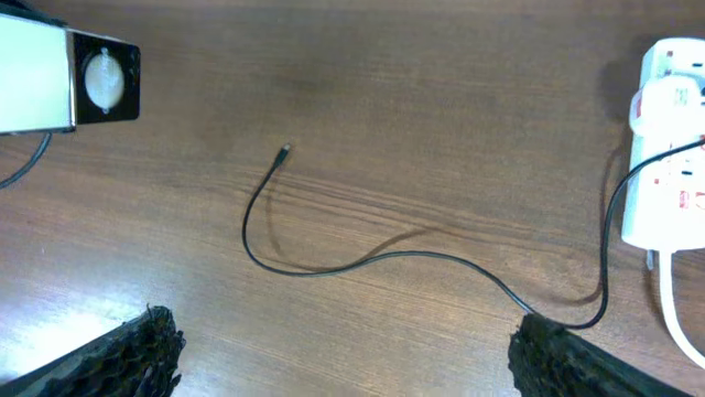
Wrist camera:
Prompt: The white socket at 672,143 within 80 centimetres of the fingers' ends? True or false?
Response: True

